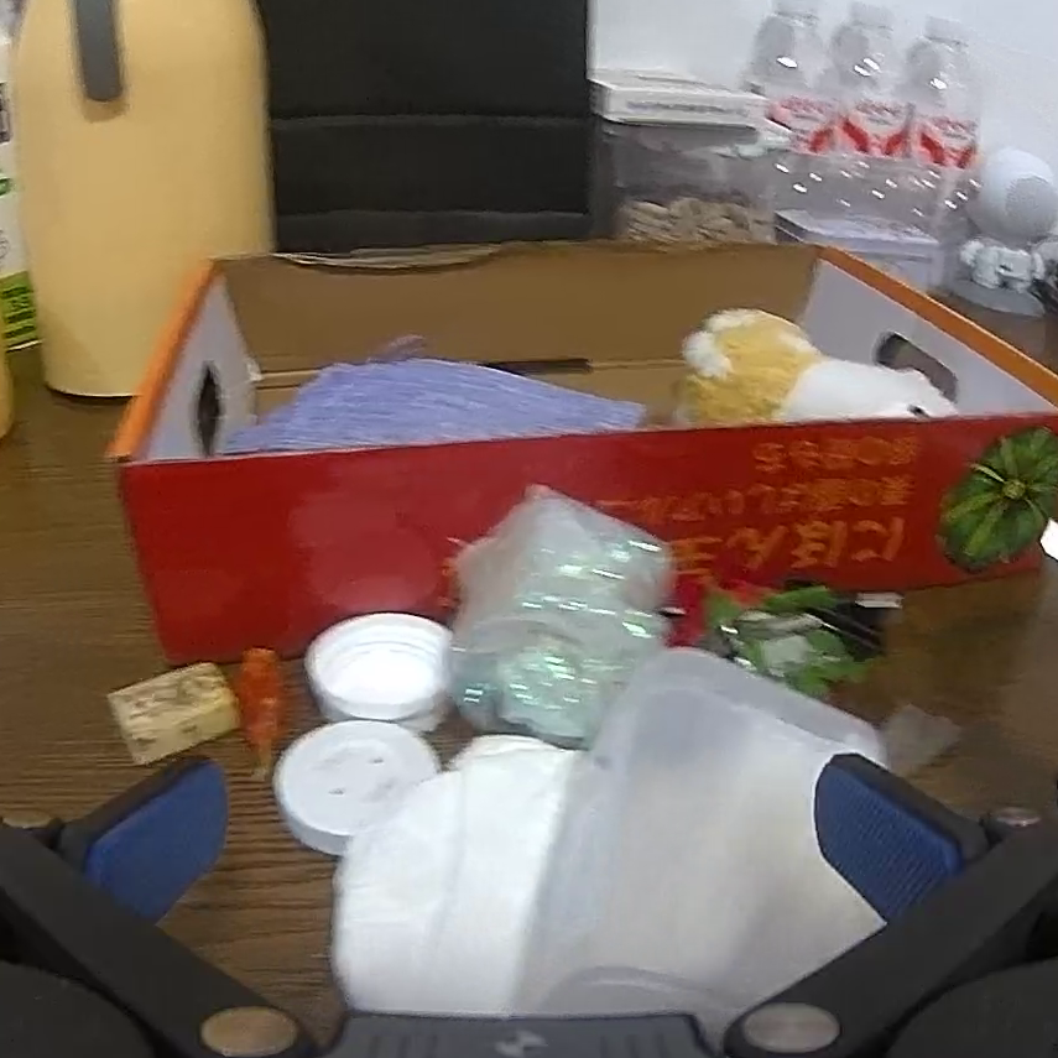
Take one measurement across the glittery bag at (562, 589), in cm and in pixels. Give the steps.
Real size ≈ 5.9 cm
Edge pixels: (533, 736), (580, 502)
Apparent size = √((580 - 533)² + (736 - 502)²) = 239 px
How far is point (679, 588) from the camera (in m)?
0.28
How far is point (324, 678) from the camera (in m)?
0.24
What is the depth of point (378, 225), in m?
0.56
